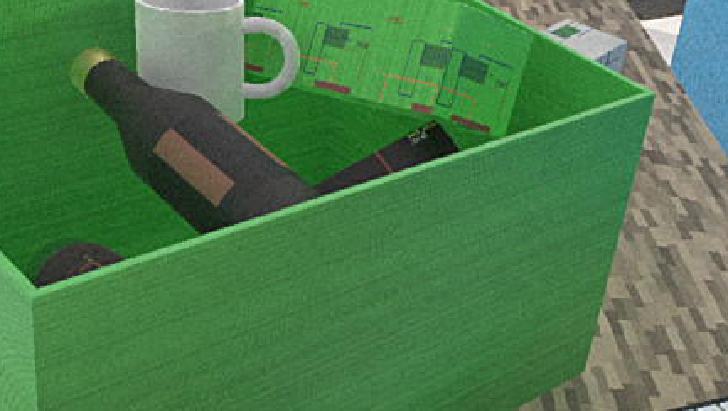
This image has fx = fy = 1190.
(1) What's the depth of the point at (x=646, y=272) in this frame? Roughly is fine. Say it as you would aloud.
Solution: nine hundred forty-eight millimetres
(2) So how far away from us is the point at (x=354, y=69) in this picture? Roughly is fine. Say it as you would aloud.
Solution: seven hundred forty-six millimetres
(3) What's the length of the vector from the point at (x=663, y=352) to the bottle at pixel (x=189, y=149)? Roughly is fine. Say it as you would aloud.
Solution: three hundred ninety-three millimetres
(4) How far away does the box at pixel (x=393, y=51) sit from the point where this was shot? Roughly is fine. Say it as you would aloud.
Solution: seven hundred twenty-three millimetres
(5) Is the distance from the camera to the point at (x=408, y=368) greater than the distance to the point at (x=663, y=352)? Return a boolean.
Solution: false
(6) Calculate the distance from the box at pixel (x=393, y=51) to the mug at pixel (x=206, y=46). Roughly is fine. Say it as you would aloud.
Solution: one hundred eighteen millimetres
(7) How far from the point at (x=408, y=368) is the point at (x=513, y=408)? Roughly is fine. Say it as you would aloud.
Solution: one hundred thirty-five millimetres
